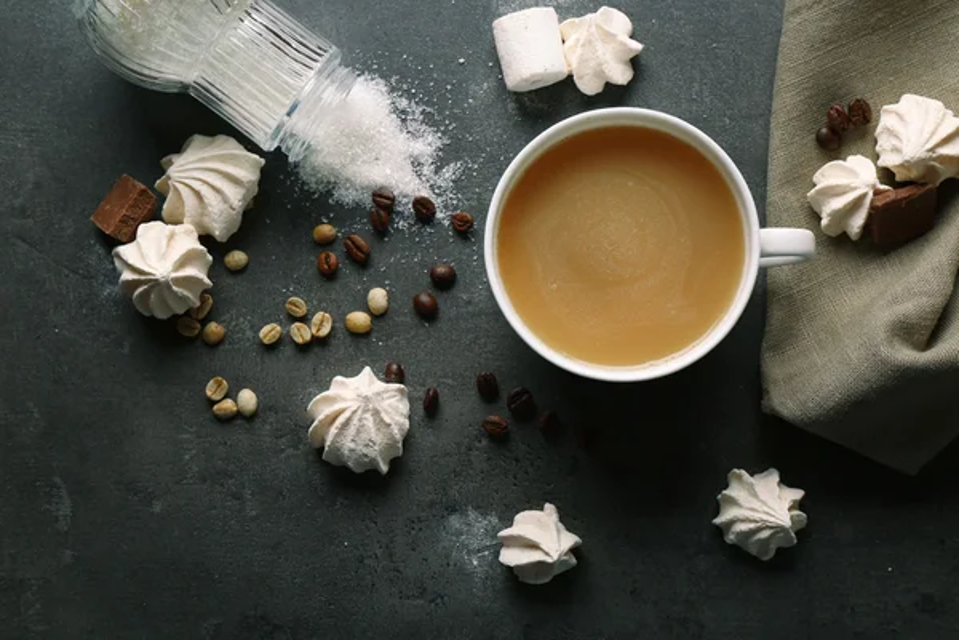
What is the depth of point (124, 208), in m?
0.488
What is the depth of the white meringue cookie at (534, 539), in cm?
48.0
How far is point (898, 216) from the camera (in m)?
0.460
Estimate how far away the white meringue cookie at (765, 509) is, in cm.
47.9
